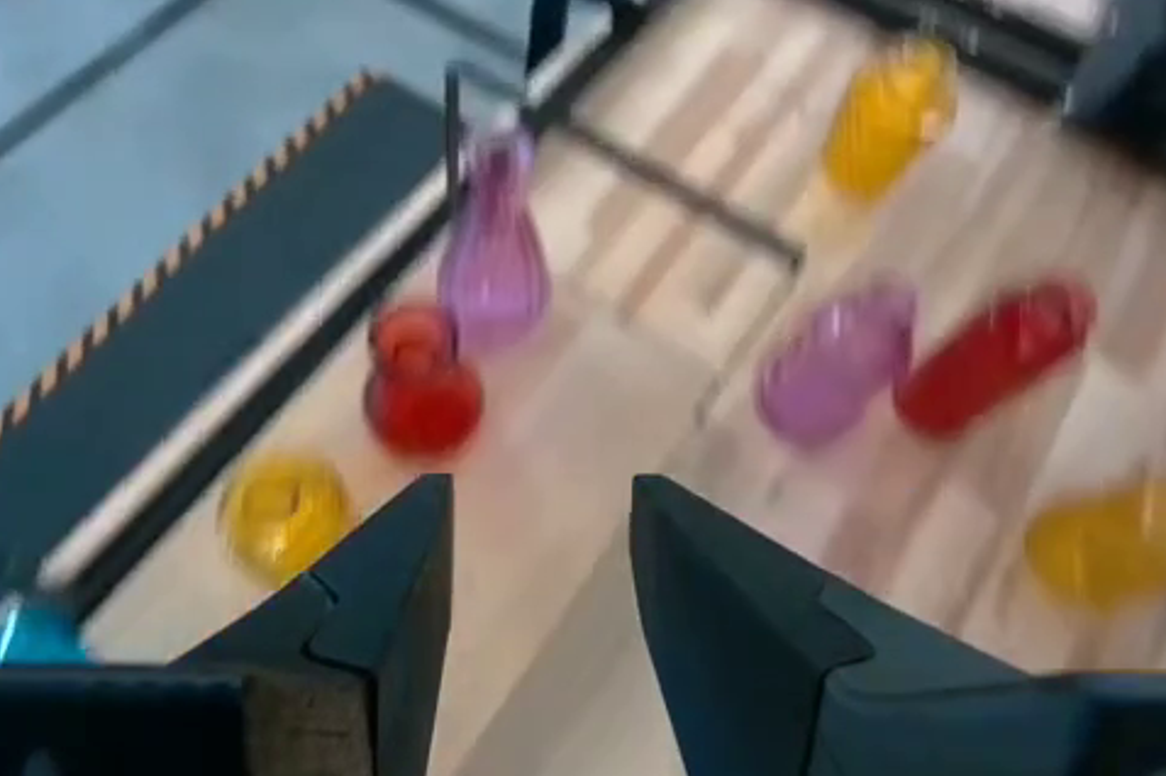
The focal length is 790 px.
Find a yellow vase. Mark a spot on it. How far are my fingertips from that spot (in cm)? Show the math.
Where the fingertips would meet: pixel (553, 510), depth ≈ 11.0 cm
Yellow vase: pixel (289, 520), depth ≈ 36.0 cm
Ahead = object depth − fingertip depth = 36.0 − 11.0 = 25.0 cm
Right of the fingertips ≈ -9.7 cm
Down from the fingertips ≈ 4.9 cm
Distance = √(ahead² + right² + down²) = √(25.0² + (-9.7)² + 4.9²) = 27.3 cm
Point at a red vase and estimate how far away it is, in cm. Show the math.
Pixel: (423, 386)
Opposite edges: (369, 379), (476, 379)
Size in pixels = 476 − 369 = 107 px
True size ≈ 5.9 cm
Depth = focal length × true size / size in pixels = 790 × 5.9 / 107 = 43.6 cm
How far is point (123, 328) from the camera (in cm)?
149.8
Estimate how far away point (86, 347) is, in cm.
147.9
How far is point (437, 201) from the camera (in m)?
0.57
